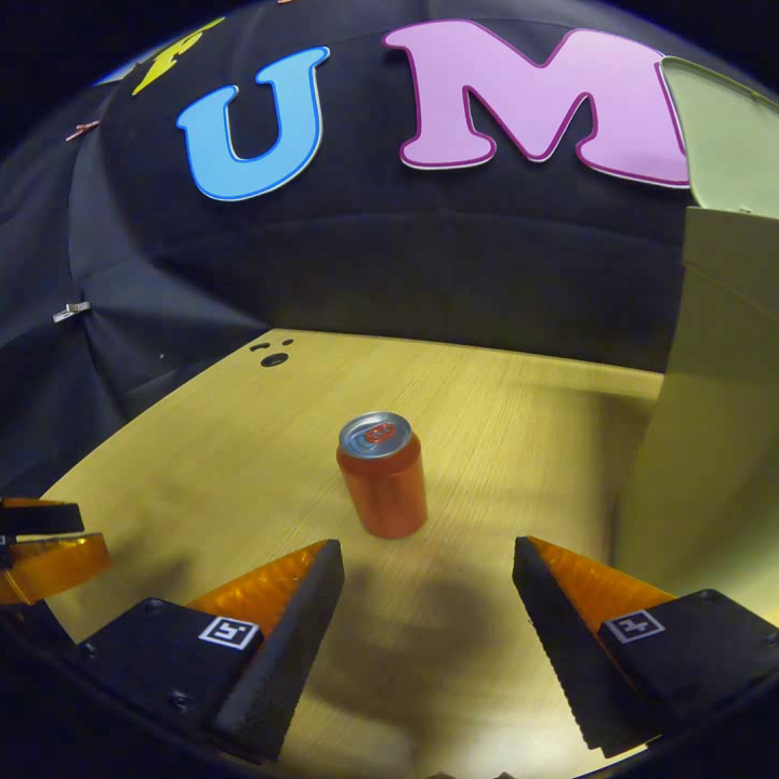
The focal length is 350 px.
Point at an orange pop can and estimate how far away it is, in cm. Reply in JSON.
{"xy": [381, 447], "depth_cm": 23.7}
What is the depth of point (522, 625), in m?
0.20
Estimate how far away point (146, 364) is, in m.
0.66
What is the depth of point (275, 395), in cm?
51.7
